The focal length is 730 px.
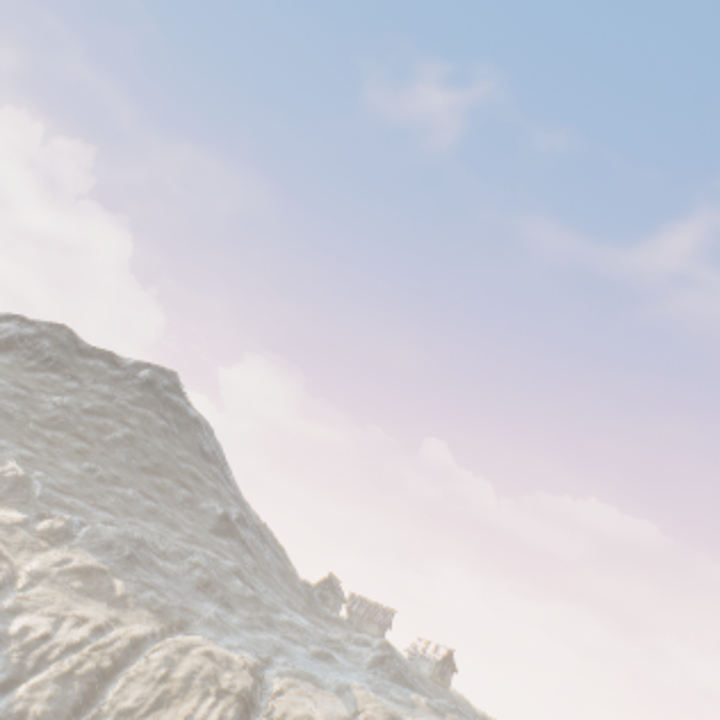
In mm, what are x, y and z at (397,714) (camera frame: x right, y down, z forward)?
(2040, 28989, 64831)

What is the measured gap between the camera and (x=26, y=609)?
170ft

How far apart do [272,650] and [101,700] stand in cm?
2466

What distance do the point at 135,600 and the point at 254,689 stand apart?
1434 cm

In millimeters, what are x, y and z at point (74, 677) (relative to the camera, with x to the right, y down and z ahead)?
(-19083, 20664, 46657)

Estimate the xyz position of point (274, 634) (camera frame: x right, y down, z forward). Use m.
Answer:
(-9.74, 27.74, 76.76)

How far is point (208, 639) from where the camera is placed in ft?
207

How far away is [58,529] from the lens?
68.2m

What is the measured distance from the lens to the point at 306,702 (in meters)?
57.3

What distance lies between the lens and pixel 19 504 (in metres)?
69.7

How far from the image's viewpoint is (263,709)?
5502 centimetres

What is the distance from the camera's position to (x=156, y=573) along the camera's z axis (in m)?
72.1

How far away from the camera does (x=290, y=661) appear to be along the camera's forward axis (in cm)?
6884

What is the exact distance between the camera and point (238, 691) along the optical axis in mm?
53671
